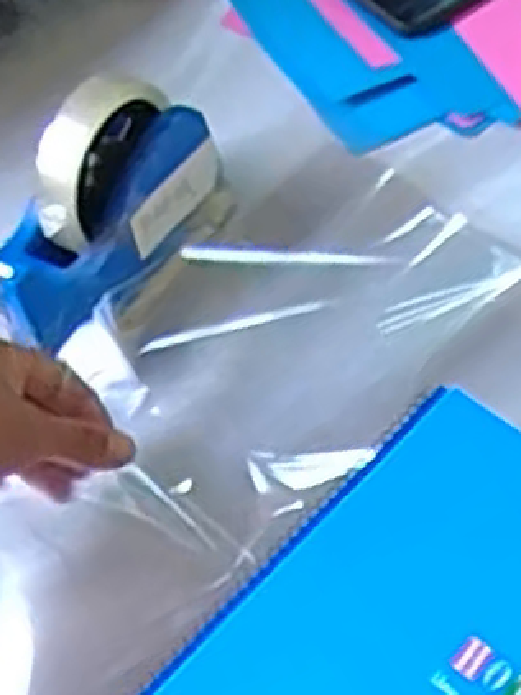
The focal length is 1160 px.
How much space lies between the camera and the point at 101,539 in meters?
0.55

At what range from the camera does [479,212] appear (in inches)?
25.70

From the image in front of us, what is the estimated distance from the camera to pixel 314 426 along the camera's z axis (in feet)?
2.01

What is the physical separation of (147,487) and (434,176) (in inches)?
10.52

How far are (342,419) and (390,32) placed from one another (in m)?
0.28

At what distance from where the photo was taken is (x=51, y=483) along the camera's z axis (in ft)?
1.76

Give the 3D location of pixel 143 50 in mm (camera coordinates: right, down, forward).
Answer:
(-73, -189, 764)

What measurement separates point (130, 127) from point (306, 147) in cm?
13.0

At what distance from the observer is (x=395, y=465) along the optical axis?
1.627 ft

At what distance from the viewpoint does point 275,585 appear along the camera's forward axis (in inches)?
18.55

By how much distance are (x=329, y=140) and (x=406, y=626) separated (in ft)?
1.11

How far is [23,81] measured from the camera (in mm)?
756

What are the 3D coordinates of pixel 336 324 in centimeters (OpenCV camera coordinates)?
(4.0, -1.2, 60.0)

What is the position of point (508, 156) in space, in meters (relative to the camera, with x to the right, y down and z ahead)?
(0.147, -0.113, 0.681)

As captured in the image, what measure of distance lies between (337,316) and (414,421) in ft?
0.34

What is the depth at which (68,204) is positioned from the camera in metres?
0.58

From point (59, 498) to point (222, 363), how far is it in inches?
4.27

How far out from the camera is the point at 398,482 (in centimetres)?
49.0
